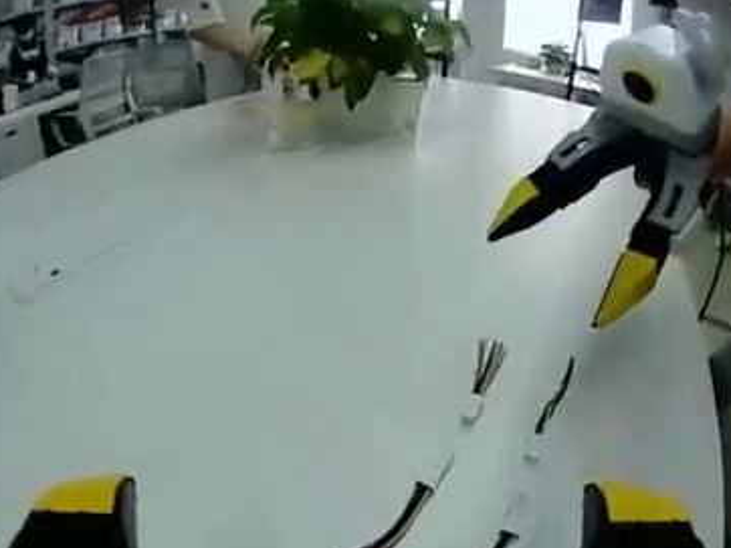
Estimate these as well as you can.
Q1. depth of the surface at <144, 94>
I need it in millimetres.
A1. Close to 2256 mm.

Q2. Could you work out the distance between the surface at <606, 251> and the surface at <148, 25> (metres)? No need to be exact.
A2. Close to 4.31 m.

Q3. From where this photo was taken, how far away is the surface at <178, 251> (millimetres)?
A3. That's 398 mm.

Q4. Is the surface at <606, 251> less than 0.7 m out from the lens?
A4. Yes

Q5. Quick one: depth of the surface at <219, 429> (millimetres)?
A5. It's about 226 mm away.

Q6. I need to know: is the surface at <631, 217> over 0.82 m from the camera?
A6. No

